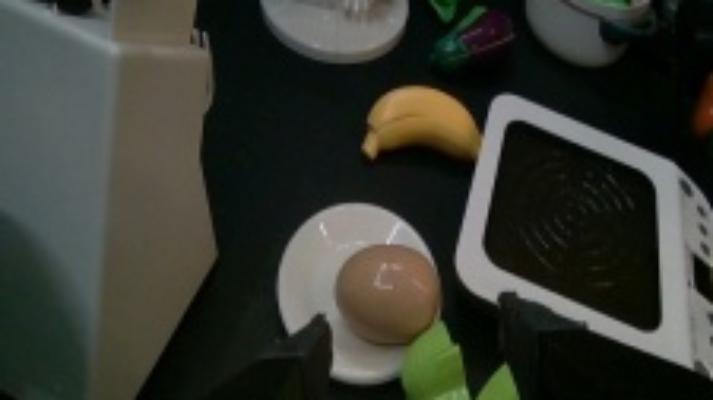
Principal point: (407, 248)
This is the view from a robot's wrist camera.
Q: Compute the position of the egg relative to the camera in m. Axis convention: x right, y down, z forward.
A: -0.010, 0.017, 0.249
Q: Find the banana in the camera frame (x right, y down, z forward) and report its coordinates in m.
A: 0.010, -0.061, 0.330
